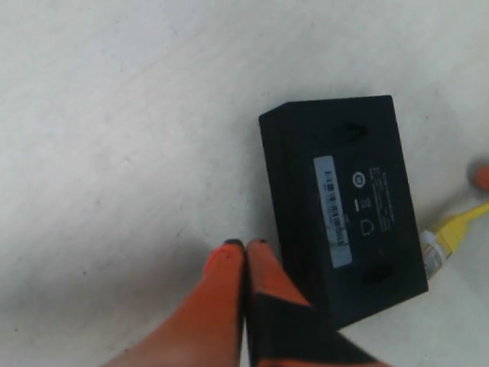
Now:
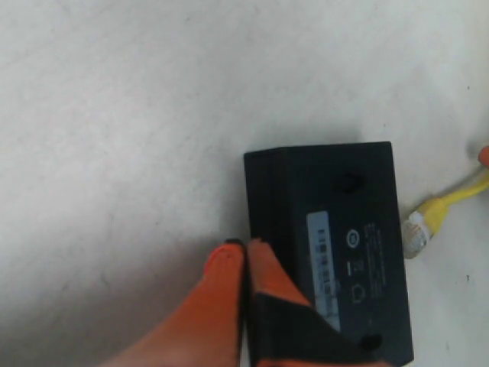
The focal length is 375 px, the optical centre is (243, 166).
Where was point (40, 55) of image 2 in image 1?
[156, 69]
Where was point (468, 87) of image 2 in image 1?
out of view
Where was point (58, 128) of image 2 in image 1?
[169, 120]
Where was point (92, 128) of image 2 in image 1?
[191, 120]
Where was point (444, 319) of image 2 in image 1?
[486, 297]
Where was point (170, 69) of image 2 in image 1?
[244, 76]
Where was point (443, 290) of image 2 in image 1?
[484, 270]
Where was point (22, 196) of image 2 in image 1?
[148, 167]
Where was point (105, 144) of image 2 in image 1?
[201, 131]
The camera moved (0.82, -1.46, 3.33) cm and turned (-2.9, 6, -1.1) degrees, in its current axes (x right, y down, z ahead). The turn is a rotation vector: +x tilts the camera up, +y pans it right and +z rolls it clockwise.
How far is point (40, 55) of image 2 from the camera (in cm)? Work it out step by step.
In image 1: (156, 69)
Lens distortion: small
Without the rotation = (156, 69) rotated by (2.9, -6, 1.1) degrees = (114, 43)
Shift in x = 114 - 40 = 74 px
Pixels from centre = 114 - 243 = -129 px
Depth = (focal length * move right - pixels from centre * move ahead) / shift = (375 * 0.82 - (-129) * 3.33) / 74 = (307.5 - (-429.57)) / 74 = 737.07 / 74 = 10.0 cm
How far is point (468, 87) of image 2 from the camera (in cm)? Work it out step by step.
In image 1: out of view, so can't triangulate
Depth by eye ~ 22.2 cm
